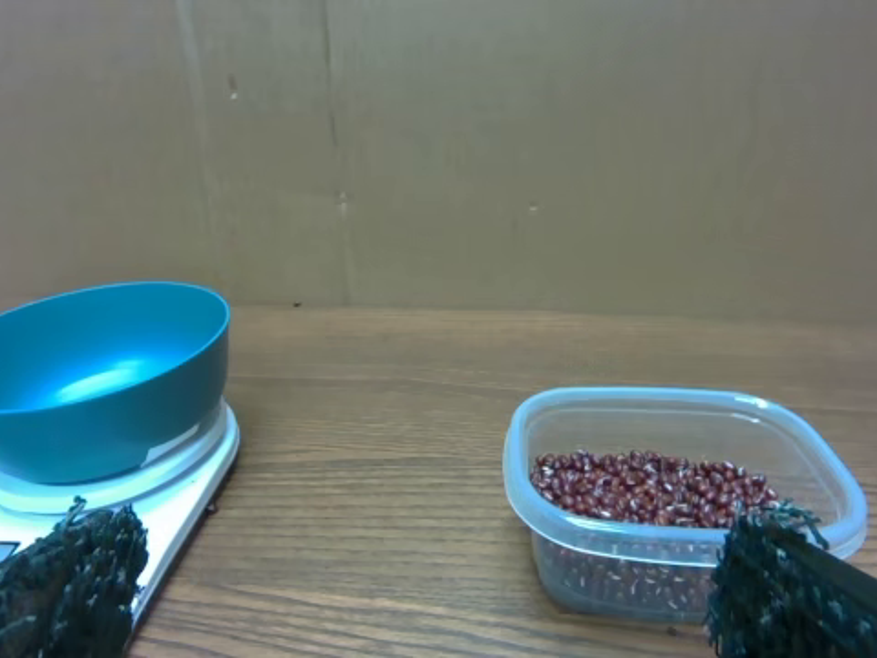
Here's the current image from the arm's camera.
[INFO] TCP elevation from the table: 18.5 centimetres
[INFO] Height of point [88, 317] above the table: 8.8 centimetres
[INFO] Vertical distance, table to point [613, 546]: 6.8 centimetres
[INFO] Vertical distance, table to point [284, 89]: 22.2 centimetres
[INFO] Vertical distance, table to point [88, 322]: 8.5 centimetres
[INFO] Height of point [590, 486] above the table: 4.2 centimetres
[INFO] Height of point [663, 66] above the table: 23.5 centimetres
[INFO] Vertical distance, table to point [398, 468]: 0.0 centimetres
